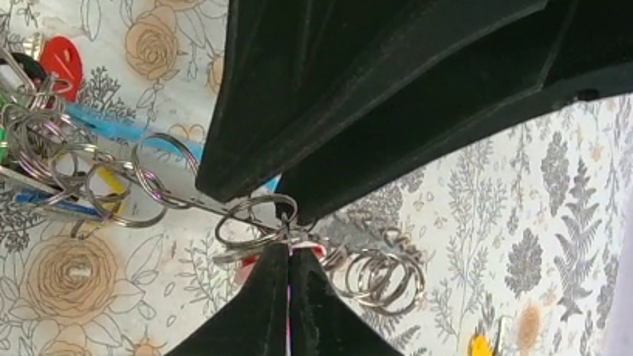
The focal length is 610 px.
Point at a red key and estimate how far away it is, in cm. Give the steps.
Pixel: (62, 61)
Edge pixels: (48, 40), (78, 87)
Apparent span = √((78 - 48)² + (87 - 40)²) = 56 px
Real span ≈ 2.1 cm
Depth = focal length × real span / apparent span = 610 × 2.1 / 56 = 22.9 cm
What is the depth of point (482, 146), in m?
0.454
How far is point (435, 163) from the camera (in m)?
0.416
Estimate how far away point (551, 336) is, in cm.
55.6
